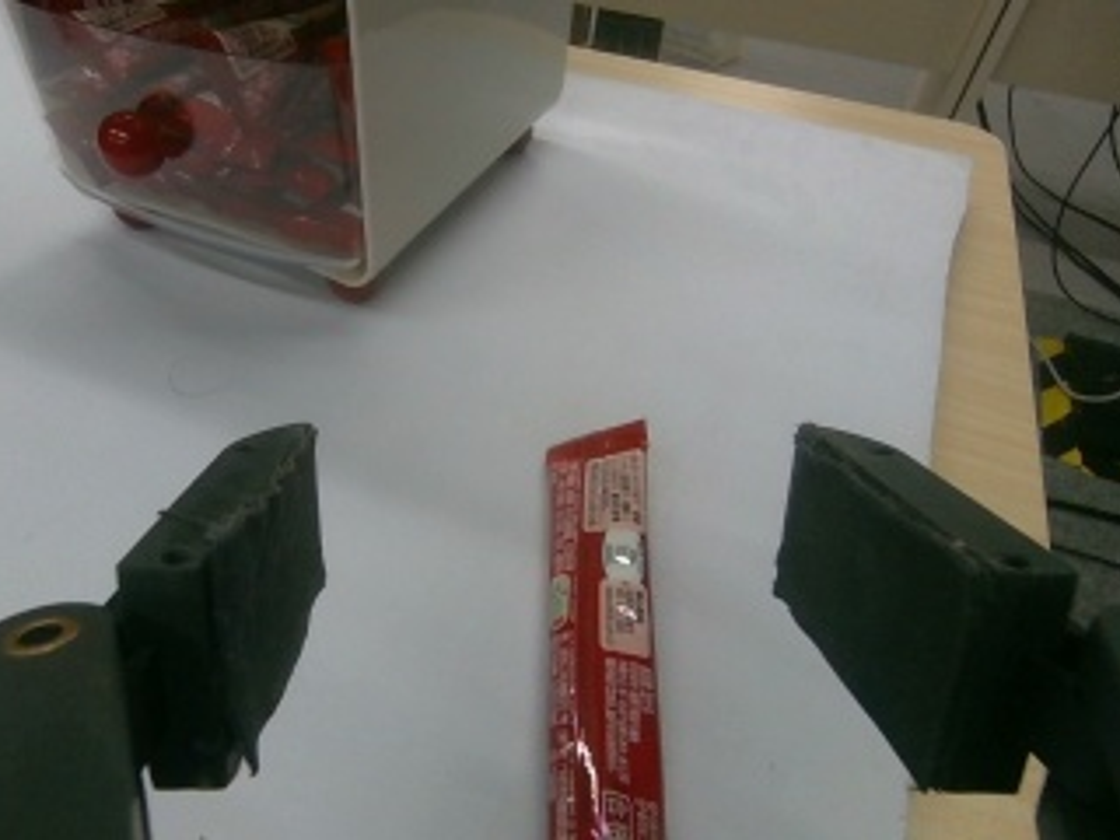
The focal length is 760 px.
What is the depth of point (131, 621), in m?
0.067
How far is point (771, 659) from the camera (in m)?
0.168
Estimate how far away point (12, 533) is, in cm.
18.2
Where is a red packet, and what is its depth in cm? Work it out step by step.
Pixel: (603, 673)
Edges: (552, 630), (650, 629)
Size in pixels = sqrt((650 - 552)**2 + (630 - 629)**2) = 98 px
Physical size ~ 2.0 cm
Depth = focal length * physical size / size in pixels = 760 * 2.0 / 98 = 15.5 cm
